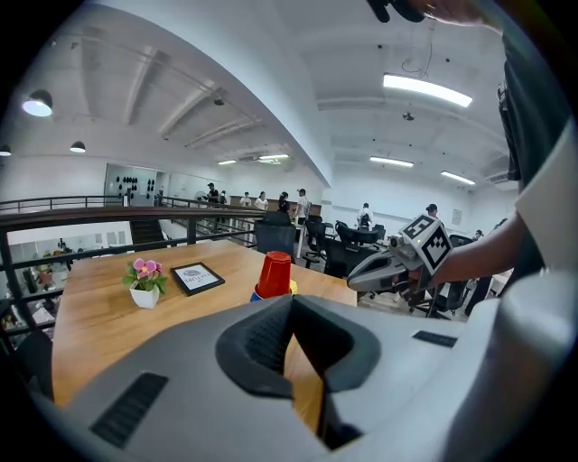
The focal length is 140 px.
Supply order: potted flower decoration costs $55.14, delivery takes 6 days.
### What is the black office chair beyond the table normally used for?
It is normally used for sitting on, often while working.

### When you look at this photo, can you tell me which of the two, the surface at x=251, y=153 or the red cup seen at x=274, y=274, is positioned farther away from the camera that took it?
The surface at x=251, y=153.

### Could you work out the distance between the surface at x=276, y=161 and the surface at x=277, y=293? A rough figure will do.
Estimated: 5.2 m.

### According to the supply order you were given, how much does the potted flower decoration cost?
The potted flower decoration costs $55.14.

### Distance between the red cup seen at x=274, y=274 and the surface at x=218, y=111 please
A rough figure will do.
My estimate is 4.4 m.

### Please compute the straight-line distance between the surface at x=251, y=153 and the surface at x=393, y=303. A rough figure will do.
Somewhere around 6.0 m.

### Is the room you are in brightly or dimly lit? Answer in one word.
Brightly

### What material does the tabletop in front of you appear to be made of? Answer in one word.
Wood

